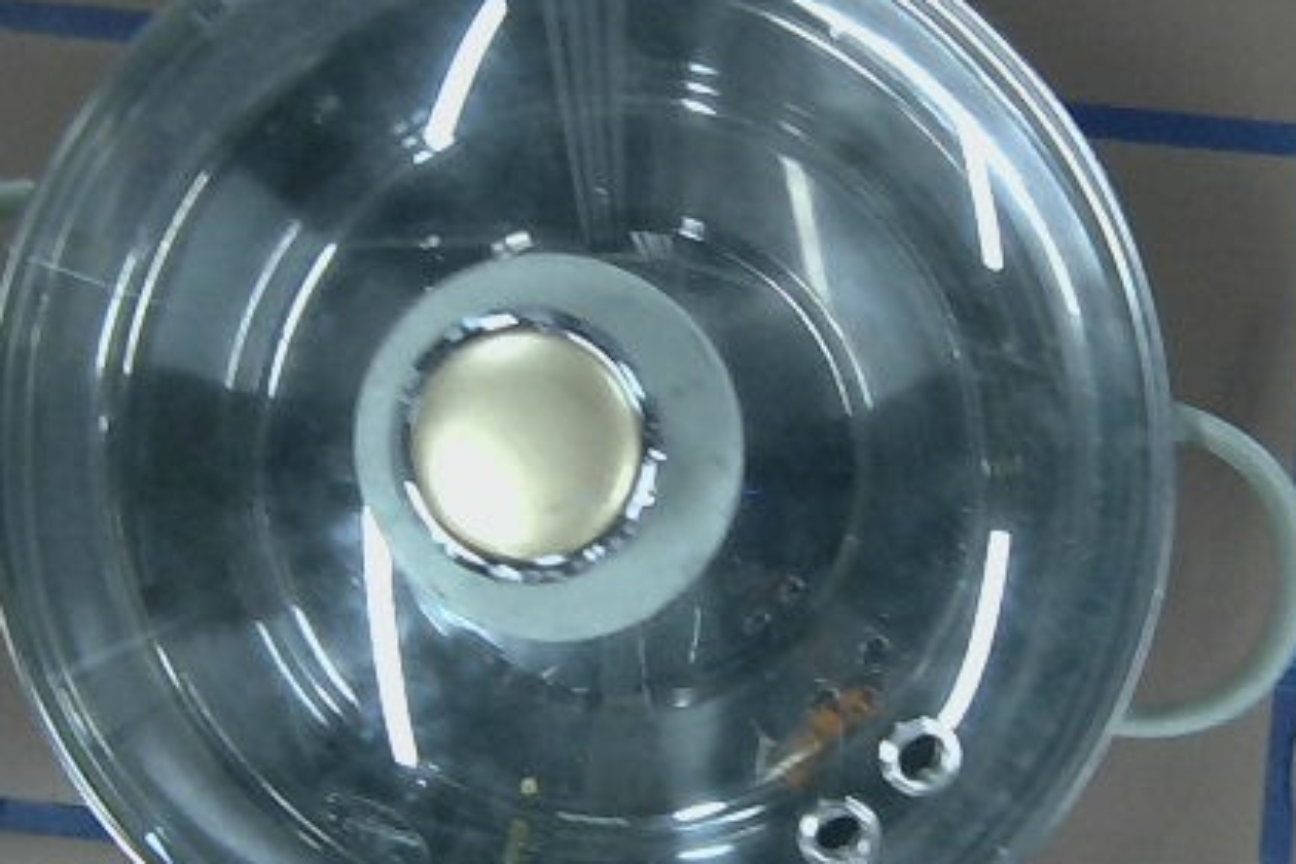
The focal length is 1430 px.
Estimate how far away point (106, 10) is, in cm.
42.7
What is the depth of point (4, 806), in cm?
42.9
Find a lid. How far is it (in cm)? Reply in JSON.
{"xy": [772, 307], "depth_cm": 34.8}
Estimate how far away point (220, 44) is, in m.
0.293
